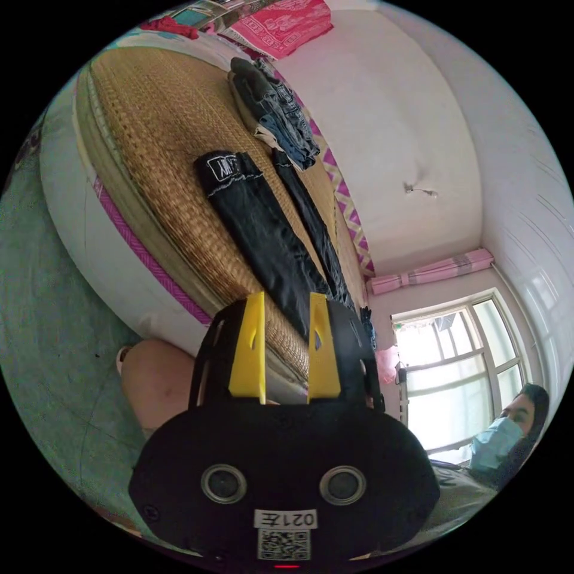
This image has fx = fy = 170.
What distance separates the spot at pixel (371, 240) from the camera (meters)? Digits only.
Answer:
2.47
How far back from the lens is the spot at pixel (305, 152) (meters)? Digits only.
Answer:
0.54
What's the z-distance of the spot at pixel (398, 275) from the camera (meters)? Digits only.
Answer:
2.50
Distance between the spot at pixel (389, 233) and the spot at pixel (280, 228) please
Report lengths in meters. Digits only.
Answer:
2.65
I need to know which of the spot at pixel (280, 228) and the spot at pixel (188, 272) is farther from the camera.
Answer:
spot at pixel (280, 228)
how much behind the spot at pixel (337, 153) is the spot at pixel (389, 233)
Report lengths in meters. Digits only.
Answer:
0.62
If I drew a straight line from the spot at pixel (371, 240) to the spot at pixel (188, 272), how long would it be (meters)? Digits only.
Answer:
2.83
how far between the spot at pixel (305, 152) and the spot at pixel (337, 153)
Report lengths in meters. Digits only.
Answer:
1.78
